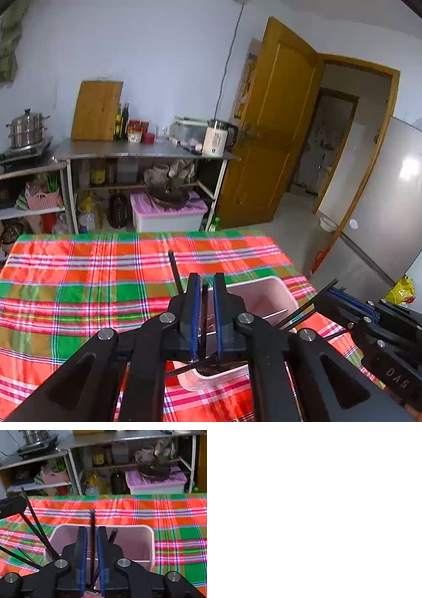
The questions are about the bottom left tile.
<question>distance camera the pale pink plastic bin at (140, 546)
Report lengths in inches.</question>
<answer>Maybe 9.5 in.</answer>
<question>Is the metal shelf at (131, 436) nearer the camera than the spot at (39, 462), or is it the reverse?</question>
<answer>That's the metal shelf at (131, 436).</answer>
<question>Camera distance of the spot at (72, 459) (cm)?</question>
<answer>Approximately 119.1 cm.</answer>
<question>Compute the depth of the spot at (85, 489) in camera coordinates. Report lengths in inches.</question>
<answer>It's 61.4 in away.</answer>
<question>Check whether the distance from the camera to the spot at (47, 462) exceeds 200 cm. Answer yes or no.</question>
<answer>No</answer>
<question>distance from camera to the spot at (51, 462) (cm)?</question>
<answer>Estimated at 125.6 cm.</answer>
